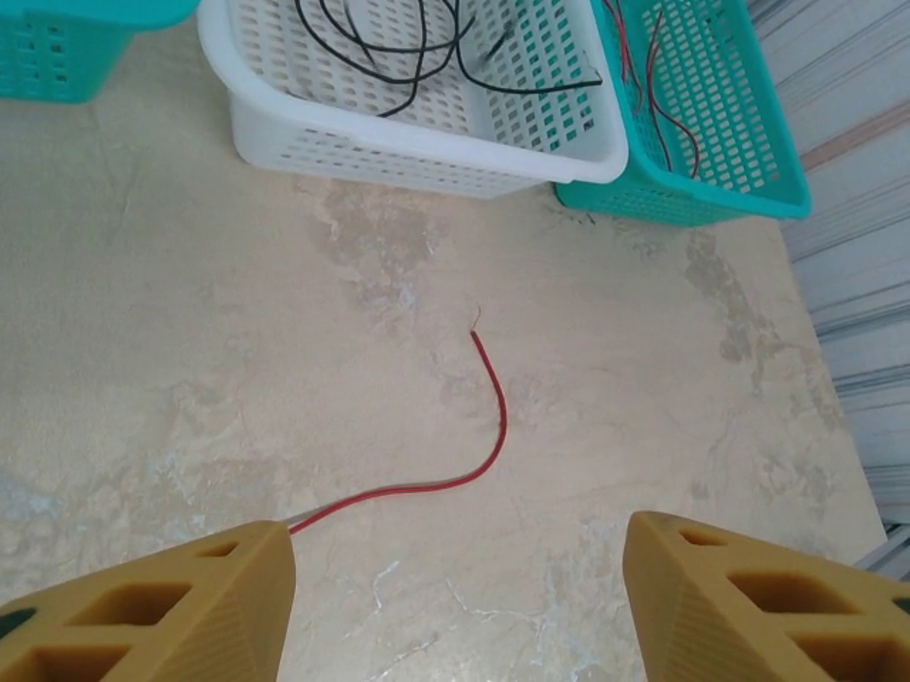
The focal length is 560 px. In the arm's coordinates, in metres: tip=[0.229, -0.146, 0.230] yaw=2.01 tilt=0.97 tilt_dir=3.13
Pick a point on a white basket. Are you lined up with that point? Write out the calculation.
White basket: pixel (304, 110)
Going straight down, the gripper lands at: (205, 549)
Offset right in the image: about -0.010 m (as if seen from straight overhead; perspective puts the point's pixel right of the landing spot)
Offset up in the image: about 0.175 m
Image right, in the arm's axes = (cos(yaw), sin(yaw)) = (cos(2.01), sin(2.01)) = (-0.425, 0.905)
Image up, in the arm's axes = (-sin(yaw), cos(yaw)) = (-0.905, -0.425)
Move = offset right * image right + offset up * image up = -0.010 * (-0.425, 0.905) + 0.175 * (-0.905, -0.425) = (-0.154, -0.083) m
Goal = tip + move = (0.229, -0.146) + (-0.154, -0.083) = (0.075, -0.229) m
Length of the move = sqrt((-0.154)^2 + (-0.083)^2) = 0.175 m
Lined up (within 0.02 m)? 0.175 >= 0.02, so no
